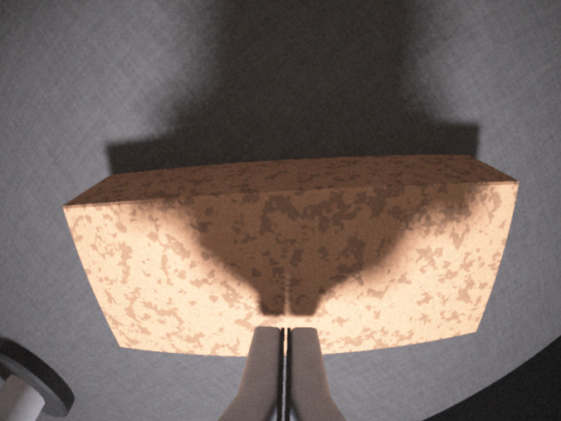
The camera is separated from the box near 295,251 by 0.091 m.
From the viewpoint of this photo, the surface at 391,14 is 0.093 m away.
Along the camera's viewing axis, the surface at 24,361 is 0.173 m out.
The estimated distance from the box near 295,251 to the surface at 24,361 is 0.259 m.
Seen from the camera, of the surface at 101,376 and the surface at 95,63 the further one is the surface at 101,376.
